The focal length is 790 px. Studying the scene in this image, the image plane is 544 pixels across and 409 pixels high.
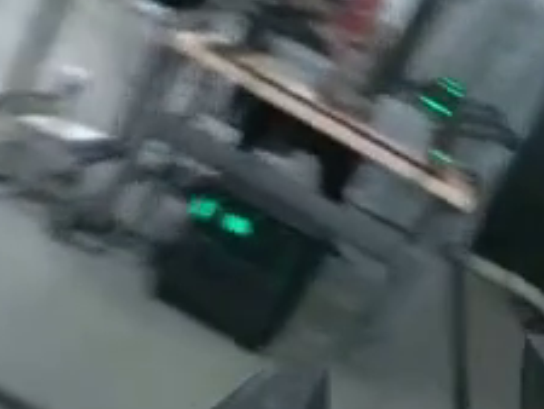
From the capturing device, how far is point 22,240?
2.807m

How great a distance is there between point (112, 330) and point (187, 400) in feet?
1.176

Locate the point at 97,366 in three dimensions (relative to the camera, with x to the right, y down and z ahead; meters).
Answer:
(-0.507, 0.479, 2.372)

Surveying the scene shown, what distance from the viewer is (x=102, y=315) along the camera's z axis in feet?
8.641

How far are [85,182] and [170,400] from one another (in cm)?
129.6

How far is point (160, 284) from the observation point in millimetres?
2904

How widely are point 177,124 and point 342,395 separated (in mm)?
1168

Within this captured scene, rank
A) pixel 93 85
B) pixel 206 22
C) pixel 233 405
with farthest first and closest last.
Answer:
pixel 93 85, pixel 206 22, pixel 233 405

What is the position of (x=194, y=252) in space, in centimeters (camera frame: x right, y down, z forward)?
(-26.9, 17.4, 285.8)

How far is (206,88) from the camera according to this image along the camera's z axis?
123.91 inches

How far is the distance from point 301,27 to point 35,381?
1.890m

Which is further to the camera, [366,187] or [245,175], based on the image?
[366,187]

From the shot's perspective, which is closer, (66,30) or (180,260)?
(180,260)

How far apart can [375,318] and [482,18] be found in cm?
168.3

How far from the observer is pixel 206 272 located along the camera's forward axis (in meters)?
2.864

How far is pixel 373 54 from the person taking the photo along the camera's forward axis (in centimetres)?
342.0

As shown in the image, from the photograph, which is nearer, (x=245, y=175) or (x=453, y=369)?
(x=245, y=175)

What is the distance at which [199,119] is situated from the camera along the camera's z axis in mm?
3157

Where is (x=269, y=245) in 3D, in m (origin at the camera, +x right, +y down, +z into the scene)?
(-0.002, 0.147, 2.813)

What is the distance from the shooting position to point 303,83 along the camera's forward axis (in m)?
3.048

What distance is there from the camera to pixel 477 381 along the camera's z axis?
3.540 meters

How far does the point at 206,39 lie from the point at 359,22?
745 mm

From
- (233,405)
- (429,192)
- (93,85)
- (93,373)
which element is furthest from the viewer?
(93,85)
